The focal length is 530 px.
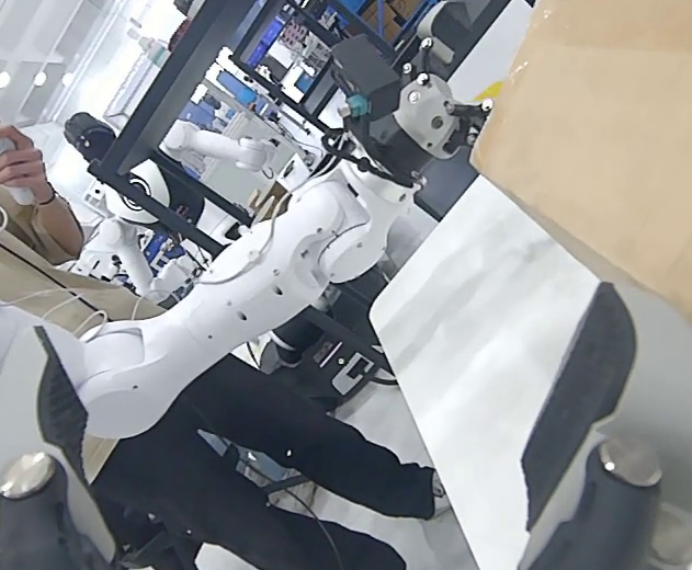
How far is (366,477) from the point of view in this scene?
42.93 inches

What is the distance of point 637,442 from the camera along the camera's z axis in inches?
2.87

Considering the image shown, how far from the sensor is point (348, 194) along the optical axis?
53.5 cm

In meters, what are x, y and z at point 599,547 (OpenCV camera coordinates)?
(0.030, 0.032, 0.064)

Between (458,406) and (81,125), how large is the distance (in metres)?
1.630

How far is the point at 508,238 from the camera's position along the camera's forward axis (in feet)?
1.946

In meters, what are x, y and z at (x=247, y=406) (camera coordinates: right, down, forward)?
(-0.190, 0.239, 0.985)

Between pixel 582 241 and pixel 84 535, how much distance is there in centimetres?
21.6

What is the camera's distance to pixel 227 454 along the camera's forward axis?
0.984 meters

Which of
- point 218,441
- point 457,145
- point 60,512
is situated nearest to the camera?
point 60,512

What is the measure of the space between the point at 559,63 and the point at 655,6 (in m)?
0.066

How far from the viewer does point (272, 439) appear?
1007 mm

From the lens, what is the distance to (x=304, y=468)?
3.435ft

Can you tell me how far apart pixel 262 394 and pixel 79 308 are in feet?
1.181

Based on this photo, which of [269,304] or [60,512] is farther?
[269,304]

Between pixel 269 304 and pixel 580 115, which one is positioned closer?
pixel 580 115

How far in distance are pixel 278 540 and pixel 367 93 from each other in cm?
78.0

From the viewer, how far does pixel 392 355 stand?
0.656 m

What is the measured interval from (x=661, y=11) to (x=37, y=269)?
0.926 meters

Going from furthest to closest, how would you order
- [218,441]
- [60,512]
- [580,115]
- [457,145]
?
[218,441] → [457,145] → [580,115] → [60,512]

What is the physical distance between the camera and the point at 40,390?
0.093m

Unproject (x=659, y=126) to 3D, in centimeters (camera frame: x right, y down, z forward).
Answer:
(12.5, -6.1, 20.9)

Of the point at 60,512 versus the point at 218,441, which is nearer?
the point at 60,512
